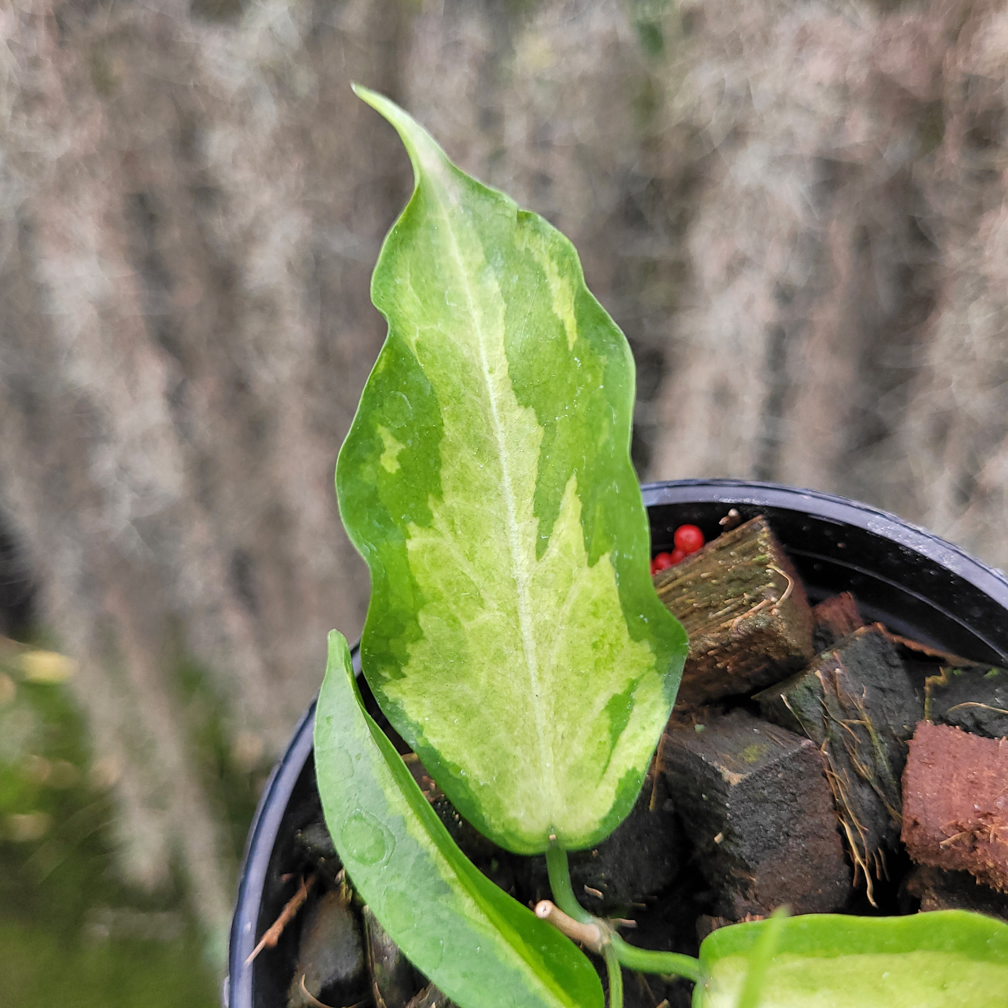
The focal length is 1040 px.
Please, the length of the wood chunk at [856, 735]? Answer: 27 mm
